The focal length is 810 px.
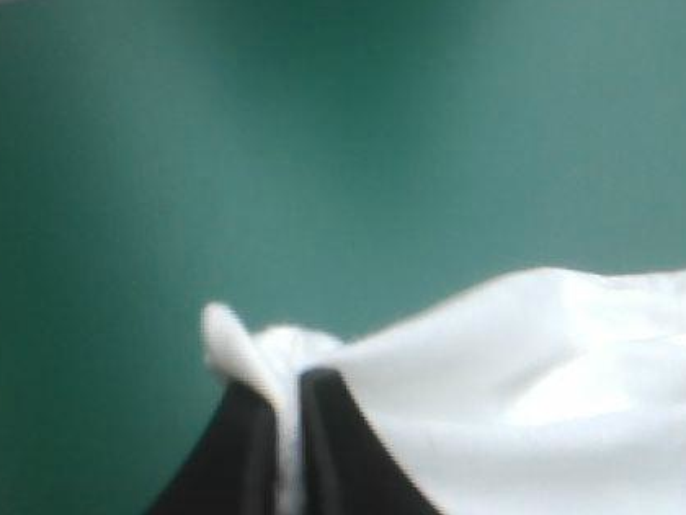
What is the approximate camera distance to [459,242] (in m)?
0.450

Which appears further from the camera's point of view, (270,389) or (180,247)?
(180,247)

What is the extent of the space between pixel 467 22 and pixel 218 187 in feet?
0.664

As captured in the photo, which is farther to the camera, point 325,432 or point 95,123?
point 95,123

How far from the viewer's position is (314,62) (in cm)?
51.2

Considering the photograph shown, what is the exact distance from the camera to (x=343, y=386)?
109 millimetres

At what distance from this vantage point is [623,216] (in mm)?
459

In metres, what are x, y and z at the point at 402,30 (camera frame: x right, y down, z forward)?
(0.039, -0.149, 0.526)

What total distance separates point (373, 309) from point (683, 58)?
26.1cm

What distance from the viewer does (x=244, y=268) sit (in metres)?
0.440

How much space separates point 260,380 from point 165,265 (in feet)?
1.123

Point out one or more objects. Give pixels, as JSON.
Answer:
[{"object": "T-shirt", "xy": [583, 435]}]

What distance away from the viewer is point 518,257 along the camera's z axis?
0.446 metres

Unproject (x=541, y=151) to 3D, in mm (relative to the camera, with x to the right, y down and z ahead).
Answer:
(115, -62, 480)

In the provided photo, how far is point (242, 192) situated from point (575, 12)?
0.252 meters

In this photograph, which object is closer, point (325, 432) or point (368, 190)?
point (325, 432)

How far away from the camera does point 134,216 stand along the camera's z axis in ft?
1.498

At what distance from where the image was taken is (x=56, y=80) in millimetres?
505
